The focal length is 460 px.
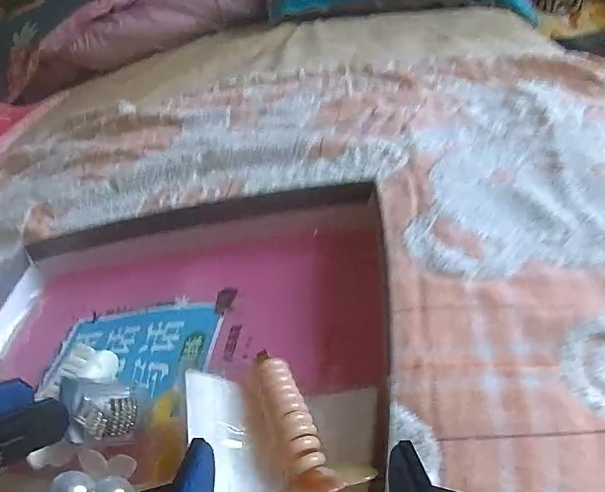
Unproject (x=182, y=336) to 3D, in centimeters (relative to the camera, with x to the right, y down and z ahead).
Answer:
(-7.1, 5.2, 26.3)

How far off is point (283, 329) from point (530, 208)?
0.20 metres

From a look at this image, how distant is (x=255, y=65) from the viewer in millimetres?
775

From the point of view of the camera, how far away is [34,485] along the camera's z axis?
7.80 inches

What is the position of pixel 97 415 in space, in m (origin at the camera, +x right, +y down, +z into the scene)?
(-0.093, 0.073, 0.183)

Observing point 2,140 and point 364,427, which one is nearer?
point 364,427

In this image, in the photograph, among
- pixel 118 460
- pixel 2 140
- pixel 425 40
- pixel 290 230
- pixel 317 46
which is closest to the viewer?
pixel 118 460

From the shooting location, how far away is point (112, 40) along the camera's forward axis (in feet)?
3.69

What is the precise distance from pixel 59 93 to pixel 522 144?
3.948 feet

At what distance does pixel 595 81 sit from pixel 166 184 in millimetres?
528

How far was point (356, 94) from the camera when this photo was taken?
0.55 m

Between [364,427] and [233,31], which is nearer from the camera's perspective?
[364,427]

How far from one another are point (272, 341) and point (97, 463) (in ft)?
0.38

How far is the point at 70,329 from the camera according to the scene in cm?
30.1

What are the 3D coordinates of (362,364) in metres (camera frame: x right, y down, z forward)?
(0.030, 0.058, 0.222)

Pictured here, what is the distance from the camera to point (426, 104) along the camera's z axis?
488 mm

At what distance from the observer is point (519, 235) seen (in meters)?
0.28

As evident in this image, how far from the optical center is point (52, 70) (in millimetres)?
1145

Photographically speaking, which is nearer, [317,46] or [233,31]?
[317,46]

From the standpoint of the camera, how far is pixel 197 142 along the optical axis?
516 mm

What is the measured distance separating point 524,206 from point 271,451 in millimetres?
252

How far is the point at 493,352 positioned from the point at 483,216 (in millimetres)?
122

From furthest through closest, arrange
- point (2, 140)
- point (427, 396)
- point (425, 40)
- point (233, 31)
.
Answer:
1. point (233, 31)
2. point (2, 140)
3. point (425, 40)
4. point (427, 396)
